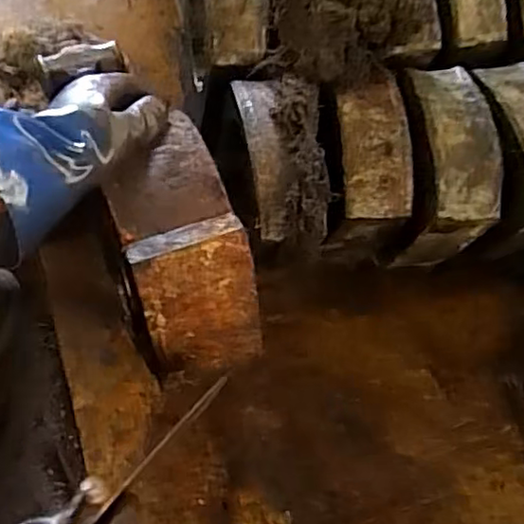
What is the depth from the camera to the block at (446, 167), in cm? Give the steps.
Edge pixels: (452, 67), (441, 262)
Real span across the view ≈ 19.2 cm
Span in pixels = √((452 - 441)² + (262 - 67)²) = 195 px
Focal length ≈ 630 px
Distance = focal length · real span / span in pixels = 630 · 19.2 / 195 = 62.0 cm
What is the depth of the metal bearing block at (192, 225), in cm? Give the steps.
Edge pixels: (173, 110), (233, 367)
Real span across the view ≈ 20.0 cm
Span in pixels = √((233 - 173)² + (367 - 110)²) = 264 px
Distance = focal length · real span / span in pixels = 630 · 20.0 / 264 = 47.7 cm
